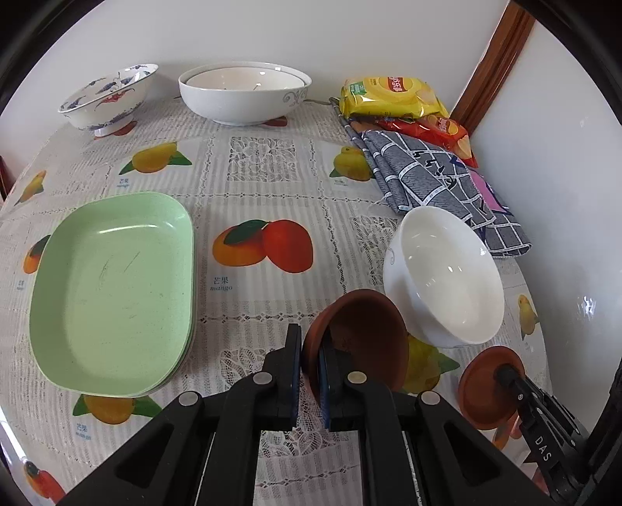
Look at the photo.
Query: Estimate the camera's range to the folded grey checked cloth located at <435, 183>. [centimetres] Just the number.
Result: 21.5
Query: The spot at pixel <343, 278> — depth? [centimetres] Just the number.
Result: 19.9
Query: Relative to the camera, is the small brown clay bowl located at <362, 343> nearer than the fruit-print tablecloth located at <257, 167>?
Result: yep
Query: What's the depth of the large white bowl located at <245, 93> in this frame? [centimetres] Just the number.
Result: 21.2
